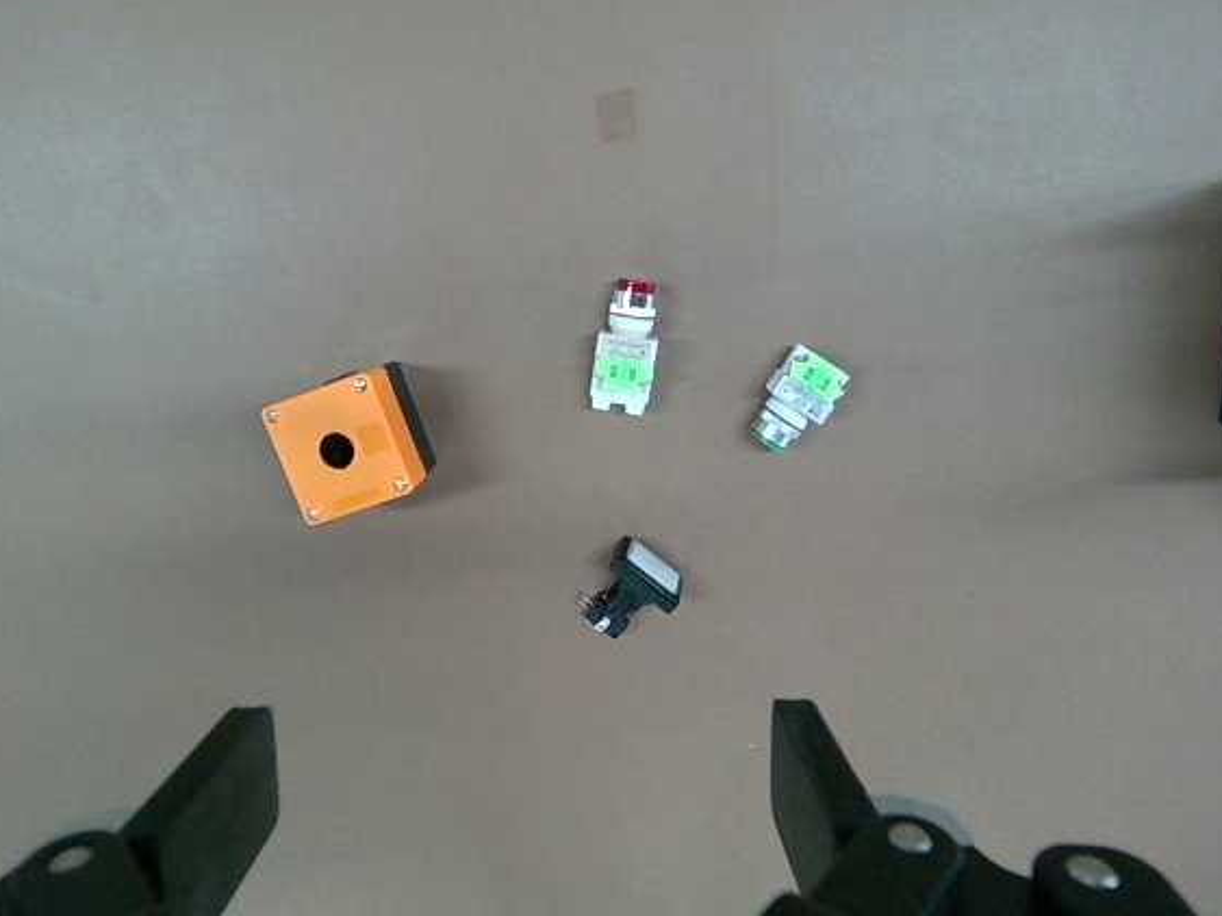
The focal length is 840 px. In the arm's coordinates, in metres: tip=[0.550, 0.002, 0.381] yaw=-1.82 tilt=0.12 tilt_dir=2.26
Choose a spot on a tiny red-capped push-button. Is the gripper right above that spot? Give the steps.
Tiny red-capped push-button: at (624, 354)
Spot straight below the gripper: (608, 394)
Error right in the picture ≈ 0.010 m
Error up in the picture ≈ 0.025 m
Picture right, in the arm's axes = (cos(yaw), sin(yaw)) = (cos(-1.82), sin(-1.82)) = (-0.247, -0.969)
Picture up, in the arm's axes = (-sin(yaw), cos(yaw)) = (0.969, -0.247)
Move = error right × picture right + error up × picture up = 0.010 × (-0.247, -0.969) + 0.025 × (0.969, -0.247) = (0.022, -0.016) m
New position = tip + move = (0.550, 0.002) + (0.022, -0.016) = (0.572, -0.014) m
Distance to move = √(0.022² + (-0.016)²) = 0.027 m
Lined up (within 0.02 m)? 0.027 ≥ 0.02, so no
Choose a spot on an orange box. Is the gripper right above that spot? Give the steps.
Orange box: at (348, 443)
Spot straight below the gripper: (608, 394)
Error right in the picture ≈ -0.158 m
Error up in the picture ≈ -0.025 m
Picture right, in the arm's axes = (cos(yaw), sin(yaw)) = (cos(-1.82), sin(-1.82)) = (-0.247, -0.969)
Picture up, in the arm's axes = (-sin(yaw), cos(yaw)) = (0.969, -0.247)
Move = error right × picture right + error up × picture up = -0.158 × (-0.247, -0.969) + (-0.025) × (0.969, -0.247) = (0.015, 0.159) m
New position = tip + move = (0.550, 0.002) + (0.015, 0.159) = (0.565, 0.161) m
Distance to move = √(0.015² + 0.159²) = 0.160 m
Lined up (within 0.02 m)? 0.160 ≥ 0.02, so no
